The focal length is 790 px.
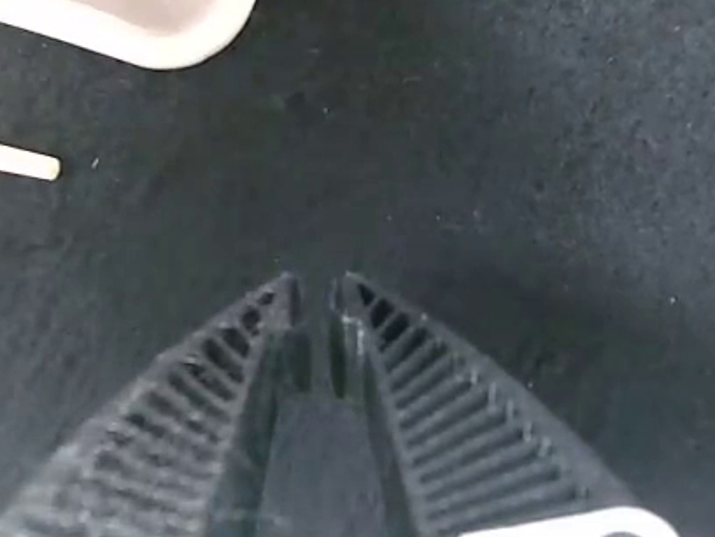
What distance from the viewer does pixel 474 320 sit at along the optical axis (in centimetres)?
15.3

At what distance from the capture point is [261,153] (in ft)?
0.54

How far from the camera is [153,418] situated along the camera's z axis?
0.10m

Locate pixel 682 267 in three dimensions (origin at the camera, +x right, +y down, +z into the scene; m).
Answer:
(0.063, 0.000, 0.150)

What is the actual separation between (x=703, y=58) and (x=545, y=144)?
3.7 cm

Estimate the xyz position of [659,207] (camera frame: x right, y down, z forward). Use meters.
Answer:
(0.059, -0.012, 0.153)

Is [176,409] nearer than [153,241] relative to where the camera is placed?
Yes

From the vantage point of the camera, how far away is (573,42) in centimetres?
16.0

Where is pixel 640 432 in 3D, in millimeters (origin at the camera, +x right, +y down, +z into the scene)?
(52, 30, 147)

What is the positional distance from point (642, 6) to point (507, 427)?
0.337 ft

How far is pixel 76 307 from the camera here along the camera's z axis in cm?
16.3

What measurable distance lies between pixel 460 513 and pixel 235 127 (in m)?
0.10

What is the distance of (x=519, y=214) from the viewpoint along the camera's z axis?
15.6cm

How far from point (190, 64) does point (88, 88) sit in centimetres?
2.3

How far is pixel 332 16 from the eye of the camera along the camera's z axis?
16.8 centimetres

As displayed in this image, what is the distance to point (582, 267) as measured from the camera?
6.01 inches

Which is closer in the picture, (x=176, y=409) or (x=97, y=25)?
(x=176, y=409)

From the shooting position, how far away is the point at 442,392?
0.357 feet

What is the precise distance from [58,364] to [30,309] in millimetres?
13

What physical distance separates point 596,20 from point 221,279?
0.310 ft

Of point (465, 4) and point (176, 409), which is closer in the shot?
point (176, 409)
